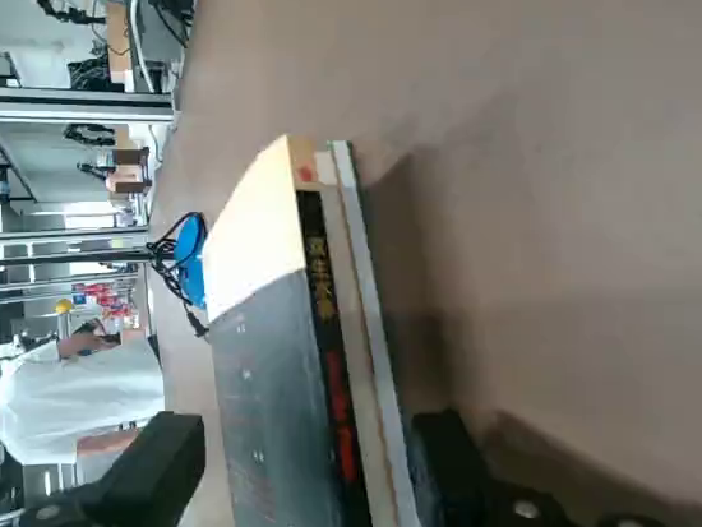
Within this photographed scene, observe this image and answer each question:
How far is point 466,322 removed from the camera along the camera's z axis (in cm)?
17.2

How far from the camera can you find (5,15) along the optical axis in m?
4.88

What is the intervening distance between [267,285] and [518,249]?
9.7 centimetres

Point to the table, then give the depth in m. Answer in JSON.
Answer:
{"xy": [541, 212], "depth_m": 0.138}

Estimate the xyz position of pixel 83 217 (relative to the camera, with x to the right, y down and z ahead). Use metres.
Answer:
(-2.718, -0.467, 4.942)

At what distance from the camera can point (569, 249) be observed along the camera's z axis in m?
0.13

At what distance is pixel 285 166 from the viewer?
0.575 ft

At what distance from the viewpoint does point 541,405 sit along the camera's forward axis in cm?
14.3

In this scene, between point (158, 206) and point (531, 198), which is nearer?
point (531, 198)

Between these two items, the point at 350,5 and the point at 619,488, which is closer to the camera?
the point at 619,488

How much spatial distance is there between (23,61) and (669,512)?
6.80 meters

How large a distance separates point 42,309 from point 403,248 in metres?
5.59

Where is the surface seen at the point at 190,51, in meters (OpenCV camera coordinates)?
(-0.213, -0.282, 0.651)

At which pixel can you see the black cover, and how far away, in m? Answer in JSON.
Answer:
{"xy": [267, 443], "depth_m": 0.209}

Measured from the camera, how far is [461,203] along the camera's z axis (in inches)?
6.64

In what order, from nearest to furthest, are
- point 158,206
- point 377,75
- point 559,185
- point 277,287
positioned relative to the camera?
point 559,185, point 277,287, point 377,75, point 158,206

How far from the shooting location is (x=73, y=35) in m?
5.21

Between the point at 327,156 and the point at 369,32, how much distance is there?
0.06 m

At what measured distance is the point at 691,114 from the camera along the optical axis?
10.0 centimetres
